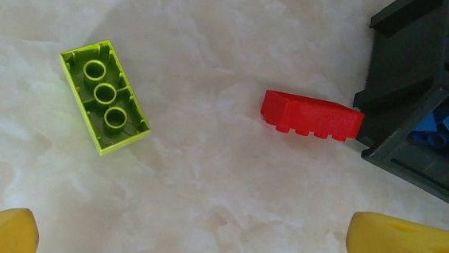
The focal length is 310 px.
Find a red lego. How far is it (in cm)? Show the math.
Location: (324, 118)
Edges: (262, 108), (359, 127)
Size in the image = √((359 − 262)² + (127 − 108)²) = 99 px
Real size ≈ 6.9 cm
Depth = focal length × real size ÷ size in the image = 310 × 6.9 ÷ 99 = 21.6 cm
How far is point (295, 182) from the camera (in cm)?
23.0
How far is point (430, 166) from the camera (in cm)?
22.1
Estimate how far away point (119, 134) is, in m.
0.191
